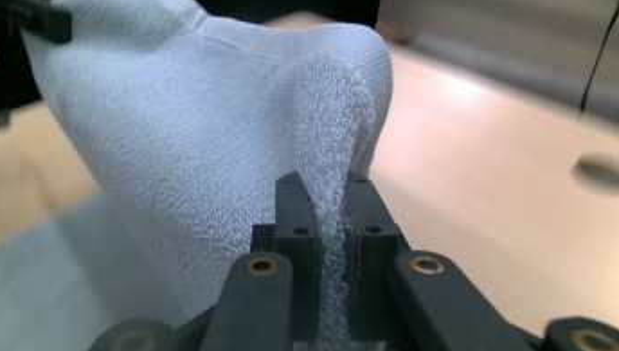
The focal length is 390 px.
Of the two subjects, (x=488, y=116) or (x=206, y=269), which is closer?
(x=206, y=269)

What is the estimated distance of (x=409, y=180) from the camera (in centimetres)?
38.9

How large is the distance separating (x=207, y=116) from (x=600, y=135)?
448 mm

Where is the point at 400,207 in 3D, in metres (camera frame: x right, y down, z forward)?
(0.082, 0.030, 0.363)

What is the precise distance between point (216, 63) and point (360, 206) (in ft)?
0.471

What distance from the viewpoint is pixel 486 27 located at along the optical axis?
143.8 cm

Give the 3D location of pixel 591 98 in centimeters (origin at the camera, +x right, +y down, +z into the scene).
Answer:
(96.0, -26.5, 139.3)

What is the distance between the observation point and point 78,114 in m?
0.200

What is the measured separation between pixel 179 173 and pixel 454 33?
5.250ft

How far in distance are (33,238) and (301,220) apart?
1.194ft

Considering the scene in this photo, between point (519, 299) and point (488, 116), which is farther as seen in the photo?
point (488, 116)

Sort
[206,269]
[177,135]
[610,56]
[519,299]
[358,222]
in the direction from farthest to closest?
[610,56]
[519,299]
[177,135]
[206,269]
[358,222]

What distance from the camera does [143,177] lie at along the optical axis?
0.516 feet

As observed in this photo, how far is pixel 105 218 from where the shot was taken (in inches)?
14.21

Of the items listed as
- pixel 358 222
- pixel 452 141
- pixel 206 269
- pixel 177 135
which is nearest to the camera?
pixel 358 222

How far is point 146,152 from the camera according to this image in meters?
0.163

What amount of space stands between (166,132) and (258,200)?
0.246ft

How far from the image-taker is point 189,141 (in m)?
0.160

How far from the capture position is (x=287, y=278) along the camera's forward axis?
66 millimetres

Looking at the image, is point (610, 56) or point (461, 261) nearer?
point (461, 261)

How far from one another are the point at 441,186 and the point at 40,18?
348 mm

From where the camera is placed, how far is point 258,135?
15.0 centimetres

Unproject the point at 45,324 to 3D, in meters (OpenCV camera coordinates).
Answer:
(-0.195, 0.111, 0.275)
